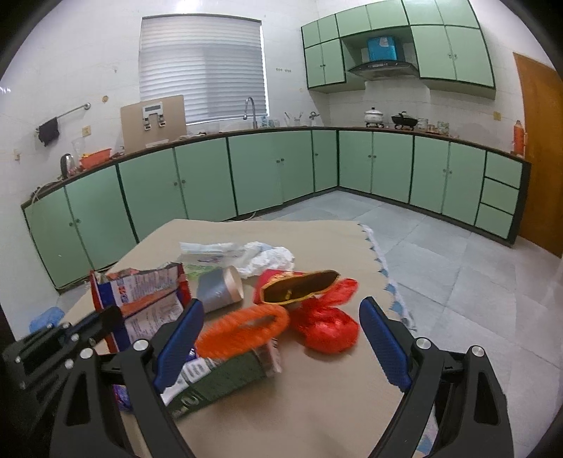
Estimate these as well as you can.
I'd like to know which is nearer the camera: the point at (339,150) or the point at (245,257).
Looks like the point at (245,257).
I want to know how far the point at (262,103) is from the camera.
The point at (262,103) sits about 2.15 metres away.
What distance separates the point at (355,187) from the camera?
I'd say 2.37 metres.
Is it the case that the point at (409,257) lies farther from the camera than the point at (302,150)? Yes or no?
No
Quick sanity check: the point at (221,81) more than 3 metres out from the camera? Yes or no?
No
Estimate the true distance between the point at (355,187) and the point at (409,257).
It's about 1.36 metres.
